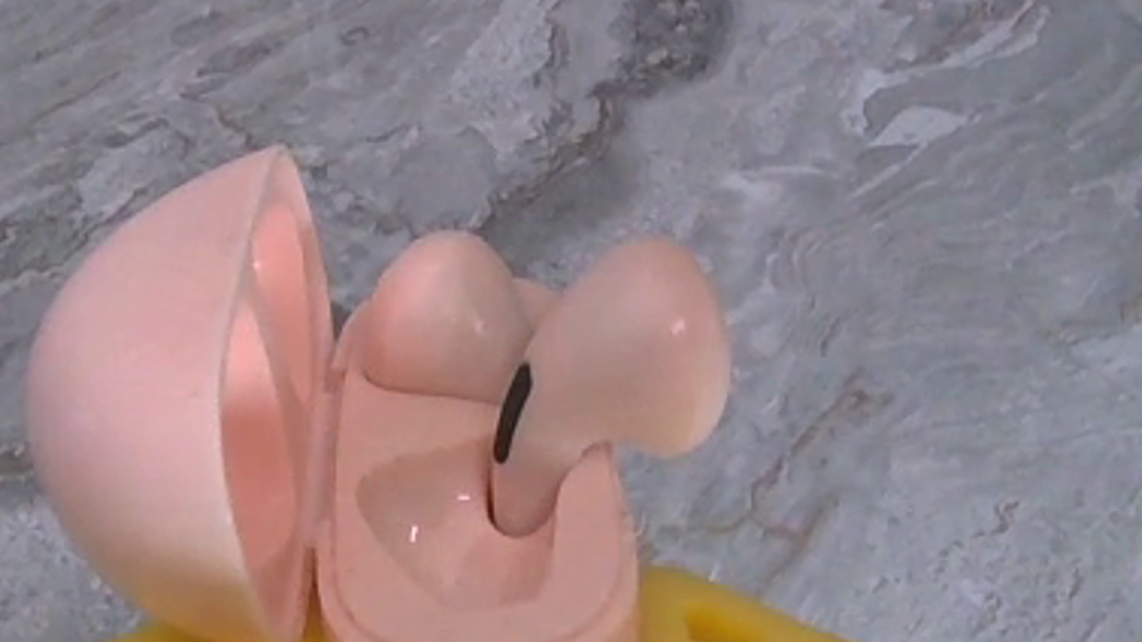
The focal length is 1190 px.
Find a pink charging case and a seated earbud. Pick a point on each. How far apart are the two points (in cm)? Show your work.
Pink charging case: pixel (225, 467), depth ≈ 6.4 cm
Seated earbud: pixel (446, 325), depth ≈ 9.0 cm
Offset across the image ≈ 1.3 cm
Depth offset = 9.0 − 6.4 = 2.6 cm
Straight-line distance = √(offset across the image² + depth offset²) = √(1.3² + 2.6²) = 2.9 cm
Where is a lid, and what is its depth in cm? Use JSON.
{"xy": [180, 361], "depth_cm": 6.9}
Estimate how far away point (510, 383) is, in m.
0.090
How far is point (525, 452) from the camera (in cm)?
8.0
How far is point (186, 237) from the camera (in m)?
0.082
